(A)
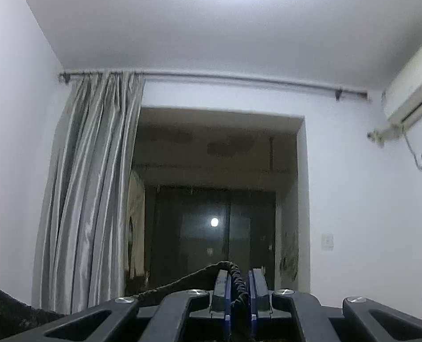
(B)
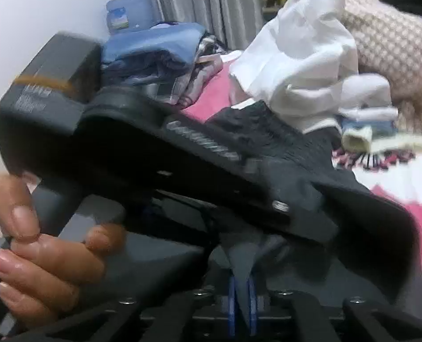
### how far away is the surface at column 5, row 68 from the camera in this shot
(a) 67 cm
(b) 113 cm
(b)

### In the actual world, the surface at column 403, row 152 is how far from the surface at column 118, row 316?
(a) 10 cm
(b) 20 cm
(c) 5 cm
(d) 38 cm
(d)

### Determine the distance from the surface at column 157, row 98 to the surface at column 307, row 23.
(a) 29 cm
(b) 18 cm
(a)

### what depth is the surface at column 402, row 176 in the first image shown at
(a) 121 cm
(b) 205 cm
(b)

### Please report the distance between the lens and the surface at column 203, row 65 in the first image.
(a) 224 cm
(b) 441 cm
(a)

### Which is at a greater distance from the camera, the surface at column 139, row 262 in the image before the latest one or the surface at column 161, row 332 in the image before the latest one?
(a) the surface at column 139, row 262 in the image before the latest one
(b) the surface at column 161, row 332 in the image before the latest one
(a)

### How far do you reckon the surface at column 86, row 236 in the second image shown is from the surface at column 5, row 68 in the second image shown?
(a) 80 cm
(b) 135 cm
(b)

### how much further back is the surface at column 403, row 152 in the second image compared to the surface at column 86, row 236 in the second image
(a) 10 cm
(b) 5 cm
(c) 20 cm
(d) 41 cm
(c)

